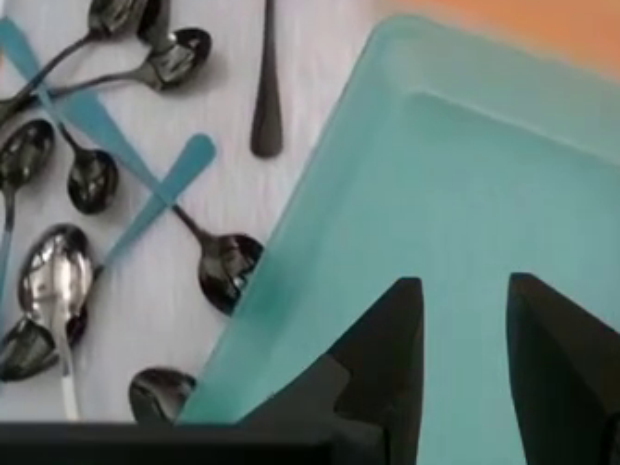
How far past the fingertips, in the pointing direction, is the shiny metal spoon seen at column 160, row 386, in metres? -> 0.157 metres.
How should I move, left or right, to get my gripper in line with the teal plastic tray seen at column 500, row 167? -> Right.
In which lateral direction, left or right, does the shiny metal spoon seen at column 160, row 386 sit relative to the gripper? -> Left.
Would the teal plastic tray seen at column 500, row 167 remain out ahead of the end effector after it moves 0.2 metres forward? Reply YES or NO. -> YES.
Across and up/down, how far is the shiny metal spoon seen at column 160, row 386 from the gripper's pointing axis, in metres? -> Left by 0.134 metres, down by 0.140 metres.
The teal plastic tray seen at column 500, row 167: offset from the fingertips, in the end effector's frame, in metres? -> Right by 0.047 metres, down by 0.049 metres, forward by 0.239 metres.
